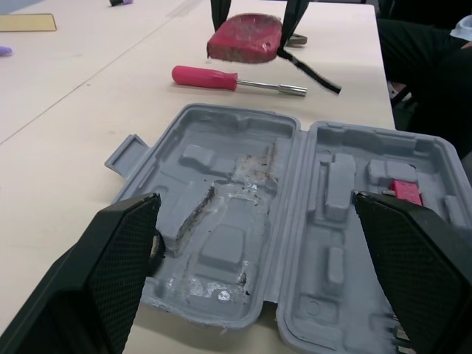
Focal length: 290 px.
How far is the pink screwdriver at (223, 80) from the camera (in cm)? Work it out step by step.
Actual size ≈ 17.3 cm
Edge pixels: (171, 74), (307, 90)
Apparent size = √((307 - 171)² + (90 - 74)²) = 137 px
Depth = focal length · actual size / apparent size = 290 · 17.3 / 137 = 36.6 cm
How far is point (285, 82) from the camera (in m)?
0.38
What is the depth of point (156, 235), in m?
0.19
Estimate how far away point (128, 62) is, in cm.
43.9
